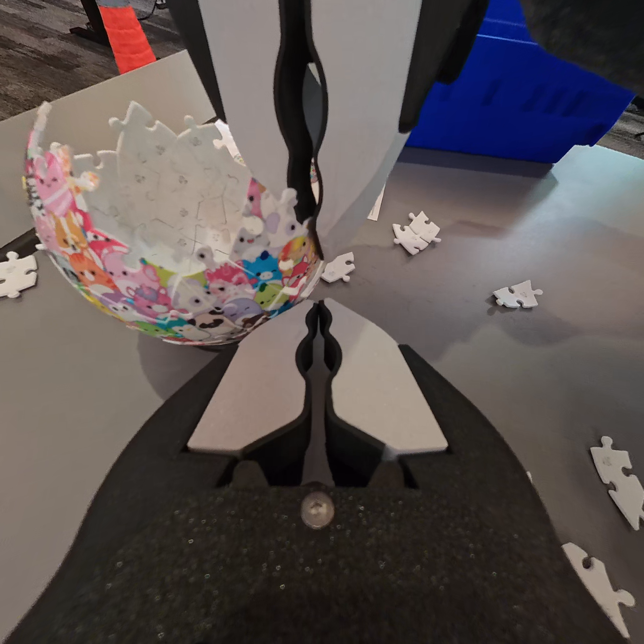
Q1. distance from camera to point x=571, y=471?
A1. Roughly 16.2 cm.

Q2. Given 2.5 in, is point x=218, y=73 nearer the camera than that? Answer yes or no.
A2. No

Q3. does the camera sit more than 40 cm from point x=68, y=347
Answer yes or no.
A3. No

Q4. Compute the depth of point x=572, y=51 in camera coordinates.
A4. About 13.6 cm.

